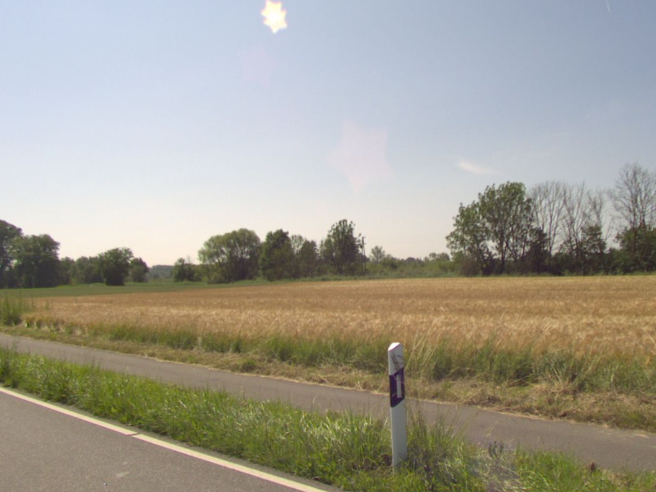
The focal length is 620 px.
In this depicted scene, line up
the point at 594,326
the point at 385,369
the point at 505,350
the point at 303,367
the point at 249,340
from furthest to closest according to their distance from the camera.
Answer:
1. the point at 249,340
2. the point at 594,326
3. the point at 303,367
4. the point at 385,369
5. the point at 505,350

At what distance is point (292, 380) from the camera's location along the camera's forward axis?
11140 mm

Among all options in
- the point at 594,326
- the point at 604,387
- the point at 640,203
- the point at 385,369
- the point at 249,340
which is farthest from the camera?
the point at 640,203

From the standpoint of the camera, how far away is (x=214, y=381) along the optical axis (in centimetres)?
1140

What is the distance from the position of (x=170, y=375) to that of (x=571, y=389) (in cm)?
749

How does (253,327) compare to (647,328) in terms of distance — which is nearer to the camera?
(647,328)

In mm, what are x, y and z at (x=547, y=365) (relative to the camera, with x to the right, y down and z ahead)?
(3312, 1763, 9134)

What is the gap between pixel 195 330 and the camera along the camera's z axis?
16.2 metres

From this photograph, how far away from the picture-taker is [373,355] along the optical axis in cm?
1150

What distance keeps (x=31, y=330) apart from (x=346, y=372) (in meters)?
17.5

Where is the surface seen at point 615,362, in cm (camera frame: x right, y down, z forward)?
(418, 164, 873)

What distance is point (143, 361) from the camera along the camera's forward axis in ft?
48.2

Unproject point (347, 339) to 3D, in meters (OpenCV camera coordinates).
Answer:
(0.41, 1.84, 12.48)

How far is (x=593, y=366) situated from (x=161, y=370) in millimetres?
8527

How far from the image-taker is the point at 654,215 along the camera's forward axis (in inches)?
2975

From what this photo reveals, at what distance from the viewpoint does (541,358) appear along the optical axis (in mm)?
9372

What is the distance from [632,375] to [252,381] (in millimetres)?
6424

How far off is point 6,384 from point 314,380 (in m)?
5.00

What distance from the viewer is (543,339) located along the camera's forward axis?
1170cm

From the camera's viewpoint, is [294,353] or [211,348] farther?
[211,348]

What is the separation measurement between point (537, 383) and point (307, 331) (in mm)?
6144

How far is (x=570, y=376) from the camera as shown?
883 cm

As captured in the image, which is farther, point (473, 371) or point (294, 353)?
point (294, 353)
